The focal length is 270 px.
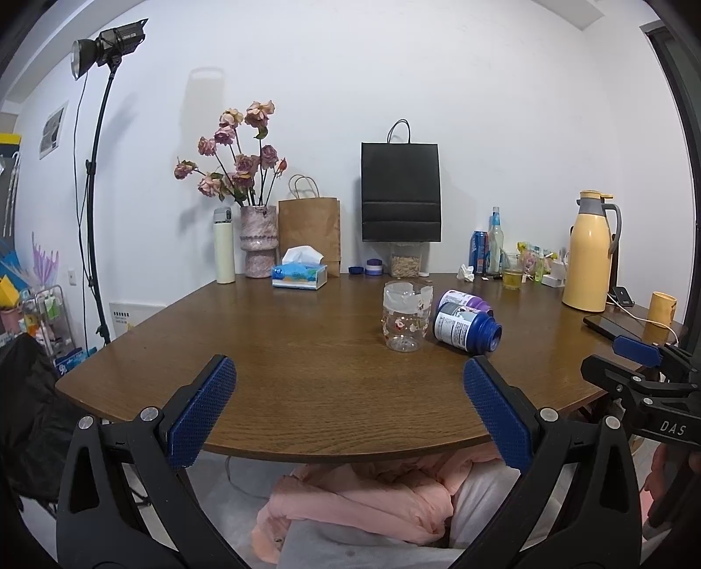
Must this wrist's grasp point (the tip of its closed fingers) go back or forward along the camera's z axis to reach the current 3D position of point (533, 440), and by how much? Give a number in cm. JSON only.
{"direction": "back", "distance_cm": 7.8}

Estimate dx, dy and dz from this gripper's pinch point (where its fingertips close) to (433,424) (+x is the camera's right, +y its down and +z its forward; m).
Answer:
(0.082, 0.106, 0.093)

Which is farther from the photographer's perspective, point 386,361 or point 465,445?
point 386,361

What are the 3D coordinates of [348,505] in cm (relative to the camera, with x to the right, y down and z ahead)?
(0.0, 28.1, 24.7)

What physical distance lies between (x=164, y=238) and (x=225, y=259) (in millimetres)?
422

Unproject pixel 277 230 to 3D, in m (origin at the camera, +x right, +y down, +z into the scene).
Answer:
(-0.237, -0.163, 0.881)

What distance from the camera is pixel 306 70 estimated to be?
79.6 cm

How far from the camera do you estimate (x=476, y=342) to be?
332mm

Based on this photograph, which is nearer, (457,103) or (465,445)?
(465,445)

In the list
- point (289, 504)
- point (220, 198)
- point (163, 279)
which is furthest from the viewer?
point (163, 279)

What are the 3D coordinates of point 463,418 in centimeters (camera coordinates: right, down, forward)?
(11.5, 14.0, 22.7)

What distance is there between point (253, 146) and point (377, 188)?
48.4 centimetres

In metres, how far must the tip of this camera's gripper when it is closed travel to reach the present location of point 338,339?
0.298

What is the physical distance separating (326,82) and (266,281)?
2.502ft

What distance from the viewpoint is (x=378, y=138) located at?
34.17 inches

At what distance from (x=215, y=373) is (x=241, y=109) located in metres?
1.063

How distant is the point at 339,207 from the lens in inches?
36.11

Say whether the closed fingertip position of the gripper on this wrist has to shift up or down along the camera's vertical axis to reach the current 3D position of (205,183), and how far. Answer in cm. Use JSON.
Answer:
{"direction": "up", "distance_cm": 31.6}

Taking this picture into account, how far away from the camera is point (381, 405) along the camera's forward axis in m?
0.258

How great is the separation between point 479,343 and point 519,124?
1.073 meters

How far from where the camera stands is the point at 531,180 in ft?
2.966

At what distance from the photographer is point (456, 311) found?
14.51 inches

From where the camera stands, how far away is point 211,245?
0.933 metres

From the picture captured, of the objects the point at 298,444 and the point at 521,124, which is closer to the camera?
the point at 298,444

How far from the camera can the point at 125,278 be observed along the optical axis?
3.079 feet

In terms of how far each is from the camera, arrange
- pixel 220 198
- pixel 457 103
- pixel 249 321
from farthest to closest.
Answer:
pixel 457 103
pixel 220 198
pixel 249 321

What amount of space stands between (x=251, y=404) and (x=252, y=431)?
44 millimetres
